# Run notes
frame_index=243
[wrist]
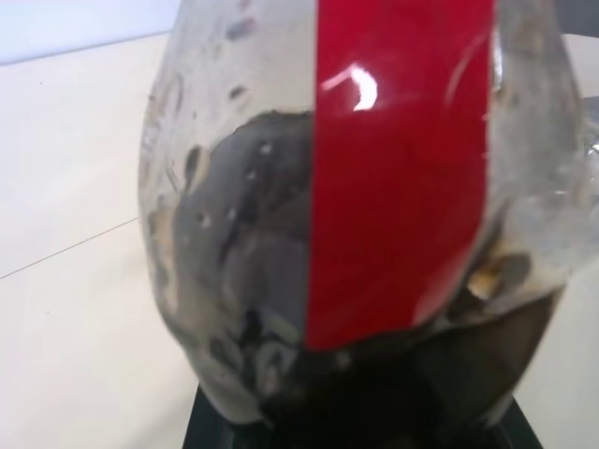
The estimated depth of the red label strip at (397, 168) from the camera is 11.0 cm.
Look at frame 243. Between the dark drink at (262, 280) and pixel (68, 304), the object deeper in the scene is pixel (68, 304).
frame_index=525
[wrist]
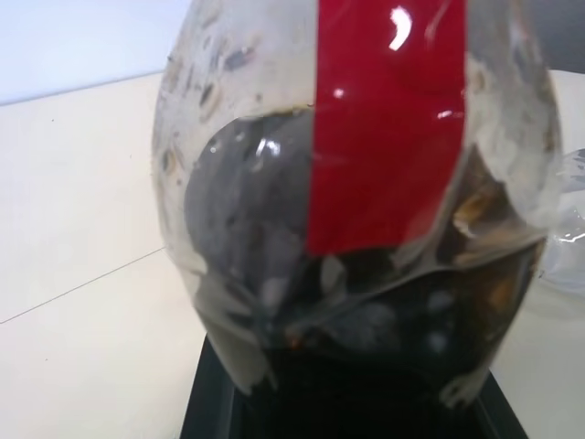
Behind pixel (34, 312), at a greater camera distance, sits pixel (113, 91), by 30.3 cm.
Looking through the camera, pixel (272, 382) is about 7.0 cm away.
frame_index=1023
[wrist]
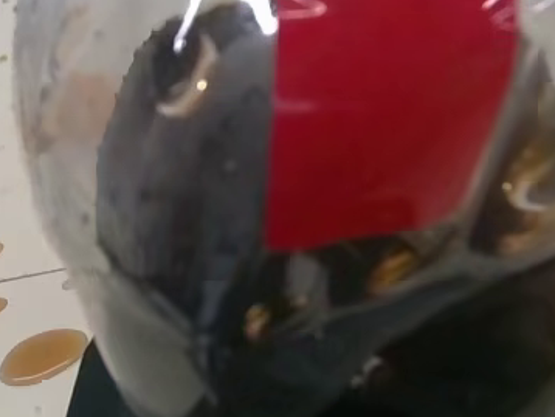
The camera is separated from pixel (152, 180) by 13.9 cm.
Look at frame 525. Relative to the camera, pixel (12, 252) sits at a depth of 23.7 cm.
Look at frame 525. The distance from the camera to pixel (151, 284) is 21.5 cm.
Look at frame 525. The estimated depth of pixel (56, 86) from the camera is 48.7 cm.
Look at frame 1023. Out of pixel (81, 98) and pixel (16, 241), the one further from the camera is pixel (16, 241).
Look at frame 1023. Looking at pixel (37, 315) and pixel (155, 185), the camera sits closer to pixel (155, 185).
